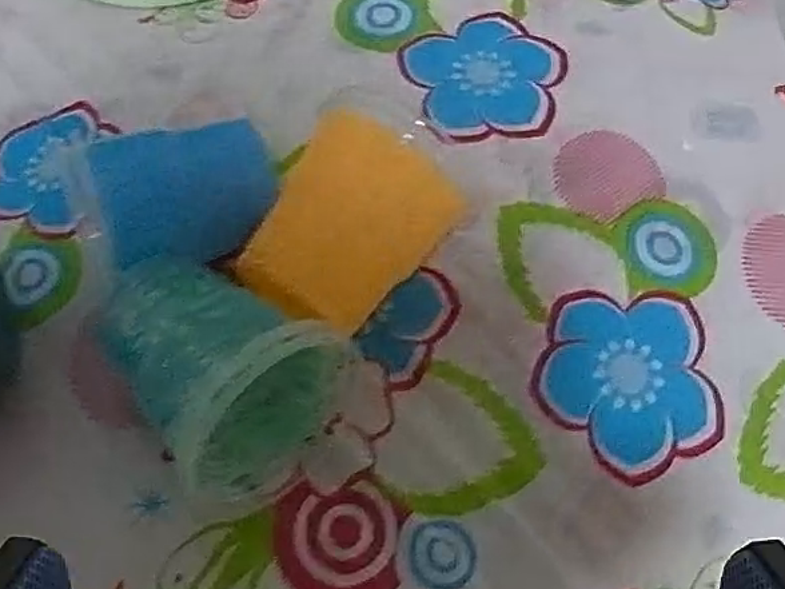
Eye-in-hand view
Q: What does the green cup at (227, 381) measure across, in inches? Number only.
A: 2.4
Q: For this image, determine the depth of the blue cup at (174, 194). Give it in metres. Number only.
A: 0.304
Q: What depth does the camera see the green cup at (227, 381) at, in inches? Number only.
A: 9.9
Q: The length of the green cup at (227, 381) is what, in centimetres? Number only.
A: 9.1
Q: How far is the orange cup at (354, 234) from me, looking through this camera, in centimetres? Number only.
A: 29.7
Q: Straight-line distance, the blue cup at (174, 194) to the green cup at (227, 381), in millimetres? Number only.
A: 92
